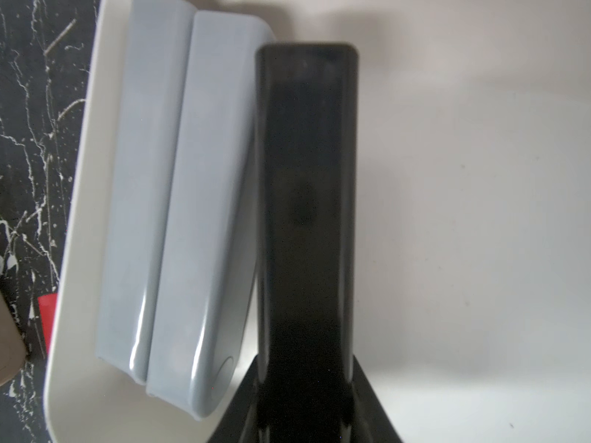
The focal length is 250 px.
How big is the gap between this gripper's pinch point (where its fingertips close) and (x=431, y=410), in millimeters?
59

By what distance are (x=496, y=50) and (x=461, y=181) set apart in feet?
0.147

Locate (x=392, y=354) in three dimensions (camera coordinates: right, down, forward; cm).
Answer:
(4.3, 5.4, 10.6)

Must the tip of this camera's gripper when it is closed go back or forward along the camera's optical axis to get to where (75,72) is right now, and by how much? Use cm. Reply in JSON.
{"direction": "forward", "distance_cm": 5.4}

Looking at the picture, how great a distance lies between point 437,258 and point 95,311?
143 millimetres

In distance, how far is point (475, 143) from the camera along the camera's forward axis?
0.093 m

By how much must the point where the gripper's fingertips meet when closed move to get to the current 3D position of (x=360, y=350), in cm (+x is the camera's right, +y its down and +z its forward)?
(2.4, 0.3, 1.5)

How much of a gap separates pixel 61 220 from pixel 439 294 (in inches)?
8.25

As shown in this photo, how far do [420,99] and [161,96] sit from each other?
3.79 inches

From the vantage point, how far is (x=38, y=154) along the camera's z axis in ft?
0.522

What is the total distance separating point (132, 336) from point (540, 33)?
18.3 centimetres

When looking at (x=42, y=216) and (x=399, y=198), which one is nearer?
(x=399, y=198)

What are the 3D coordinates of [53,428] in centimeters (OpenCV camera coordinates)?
(-9.6, 7.7, 10.4)

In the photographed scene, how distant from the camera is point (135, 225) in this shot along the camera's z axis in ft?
0.312

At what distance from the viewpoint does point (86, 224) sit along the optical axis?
99 mm

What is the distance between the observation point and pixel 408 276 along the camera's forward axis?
0.103 metres

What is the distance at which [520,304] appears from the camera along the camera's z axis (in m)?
0.092

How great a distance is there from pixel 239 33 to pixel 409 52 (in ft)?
0.213

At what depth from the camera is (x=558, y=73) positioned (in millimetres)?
83

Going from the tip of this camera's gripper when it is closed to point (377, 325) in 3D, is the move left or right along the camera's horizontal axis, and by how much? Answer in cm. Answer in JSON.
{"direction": "right", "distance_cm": 3.0}

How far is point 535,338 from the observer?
0.298 ft

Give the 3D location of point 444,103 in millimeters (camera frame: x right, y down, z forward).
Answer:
(59, -43, 95)

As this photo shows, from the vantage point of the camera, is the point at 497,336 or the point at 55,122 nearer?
the point at 497,336

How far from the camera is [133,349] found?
3.92 inches

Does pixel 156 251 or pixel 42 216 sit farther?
pixel 42 216
